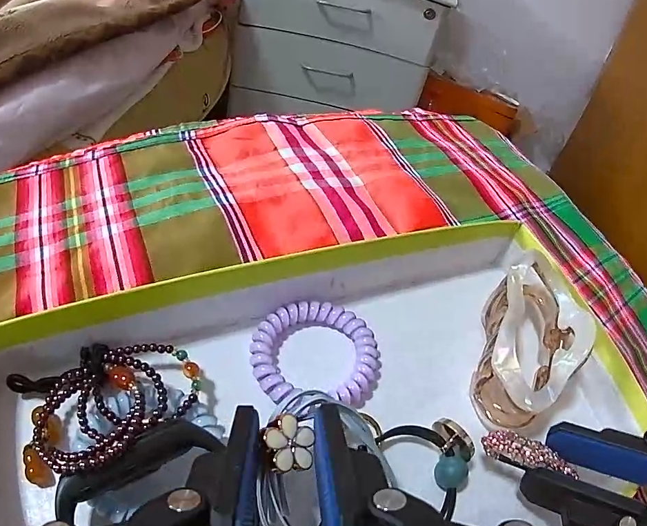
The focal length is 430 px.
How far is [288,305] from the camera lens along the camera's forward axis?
0.177 meters

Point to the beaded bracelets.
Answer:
[105, 414]

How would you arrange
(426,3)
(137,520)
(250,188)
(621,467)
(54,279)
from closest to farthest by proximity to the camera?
(137,520) < (621,467) < (54,279) < (250,188) < (426,3)

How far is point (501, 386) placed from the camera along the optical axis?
157 mm

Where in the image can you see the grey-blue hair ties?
(284,518)

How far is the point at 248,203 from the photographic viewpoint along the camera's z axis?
8.72 inches

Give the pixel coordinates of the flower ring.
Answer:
[289, 442]

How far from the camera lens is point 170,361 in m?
0.153

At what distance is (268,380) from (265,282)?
3.8cm

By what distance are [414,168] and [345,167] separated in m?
0.056

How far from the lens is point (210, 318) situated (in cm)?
16.1

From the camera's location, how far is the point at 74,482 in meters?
0.094

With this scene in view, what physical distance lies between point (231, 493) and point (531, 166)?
382mm

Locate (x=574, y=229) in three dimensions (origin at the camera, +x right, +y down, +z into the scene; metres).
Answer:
(0.202, -0.032, 0.298)

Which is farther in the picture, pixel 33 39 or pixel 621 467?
pixel 33 39

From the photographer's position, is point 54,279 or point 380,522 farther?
point 54,279

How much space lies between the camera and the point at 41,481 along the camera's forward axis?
4.26 inches

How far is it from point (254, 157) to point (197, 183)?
0.142ft

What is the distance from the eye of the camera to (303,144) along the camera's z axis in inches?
10.57

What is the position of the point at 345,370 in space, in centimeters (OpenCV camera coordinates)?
(0.9, 4.3, 16.9)

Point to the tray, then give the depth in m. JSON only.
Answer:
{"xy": [125, 310], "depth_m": 0.140}
